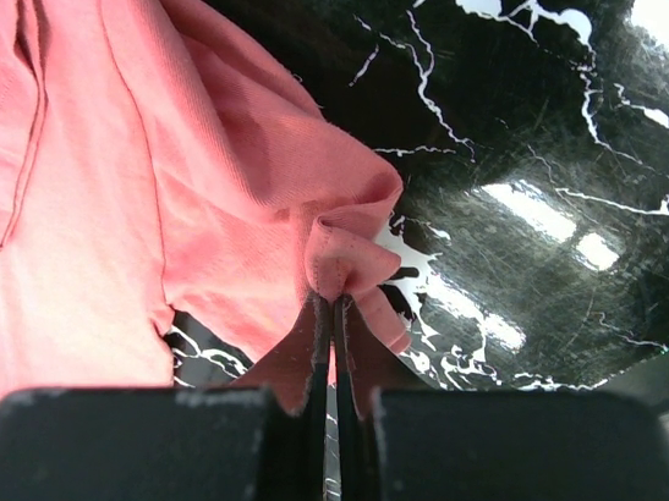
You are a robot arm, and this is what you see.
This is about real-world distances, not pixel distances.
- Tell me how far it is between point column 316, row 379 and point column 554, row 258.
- 0.110 meters.
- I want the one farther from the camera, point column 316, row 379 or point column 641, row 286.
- Point column 641, row 286.
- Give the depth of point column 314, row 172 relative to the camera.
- 0.150 meters.
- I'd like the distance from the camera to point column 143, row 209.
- 0.212 meters.
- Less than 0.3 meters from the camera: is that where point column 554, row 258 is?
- Yes.
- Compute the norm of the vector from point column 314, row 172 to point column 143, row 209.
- 0.100 meters.
